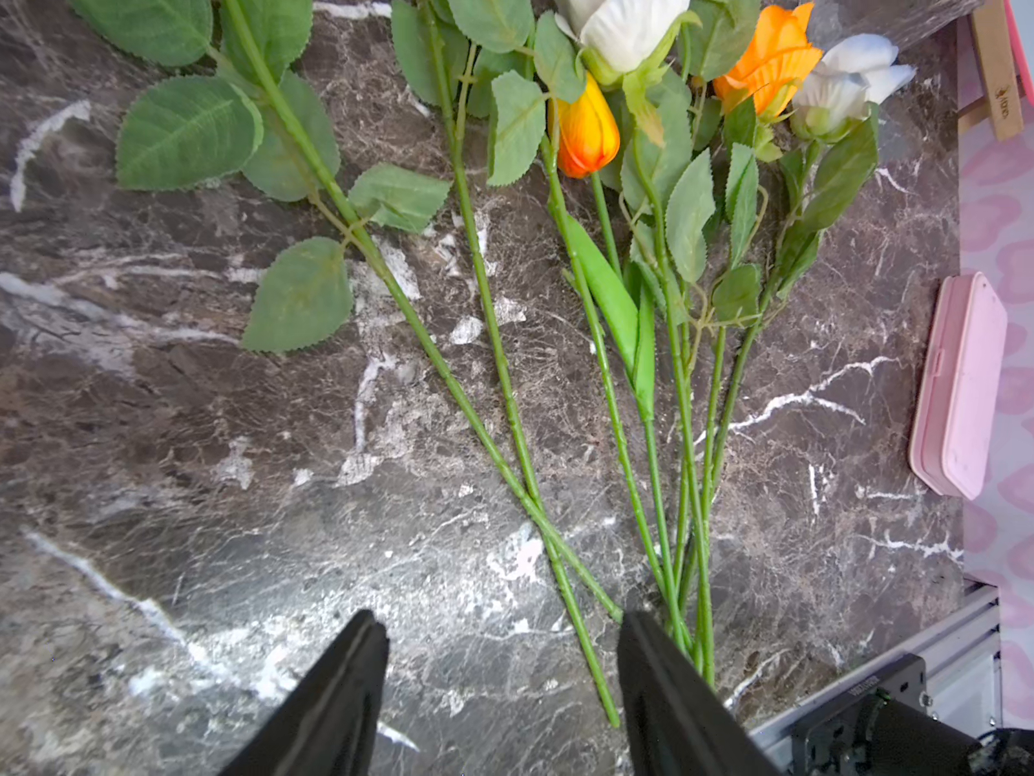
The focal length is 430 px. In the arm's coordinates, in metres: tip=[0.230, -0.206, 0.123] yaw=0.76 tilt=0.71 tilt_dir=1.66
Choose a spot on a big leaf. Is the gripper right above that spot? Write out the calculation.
Big leaf: pixel (191, 130)
Where the gripper would land: (382, 524)
Gap right in the picture ≈ -0.074 m
Gap up in the picture ≈ 0.142 m
Picture right, in the arm's axes = (cos(yaw), sin(yaw)) = (cos(0.76), sin(0.76)) = (0.725, 0.689)
Picture up, in the arm's axes = (-sin(yaw), cos(yaw)) = (-0.689, 0.725)
Move = gap right × picture right + gap up × picture up = -0.074 × (0.725, 0.689) + 0.142 × (-0.689, 0.725) = (-0.151, 0.052) m
Goal = tip + move = (0.230, -0.206) + (-0.151, 0.052) = (0.079, -0.154) m
Distance to move = √((-0.151)² + 0.052²) = 0.160 m
Lined up (within 0.02 m)? 0.160 ≥ 0.02, so no
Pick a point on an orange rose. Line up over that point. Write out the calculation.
Orange rose: pixel (782, 57)
Where the gripper would land: (382, 524)
Gap right in the picture ≈ 0.208 m
Gap up in the picture ≈ 0.238 m
Picture right, in the arm's axes = (cos(yaw), sin(yaw)) = (cos(0.76), sin(0.76)) = (0.725, 0.689)
Picture up, in the arm's axes = (-sin(yaw), cos(yaw)) = (-0.689, 0.725)
Move = gap right × picture right + gap up × picture up = 0.208 × (0.725, 0.689) + 0.238 × (-0.689, 0.725) = (-0.013, 0.316) m
Goal = tip + move = (0.230, -0.206) + (-0.013, 0.316) = (0.217, 0.110) m
Distance to move = √((-0.013)² + 0.316²) = 0.316 m
Lined up already (within 0.02 m)? 0.316 ≥ 0.02, so no
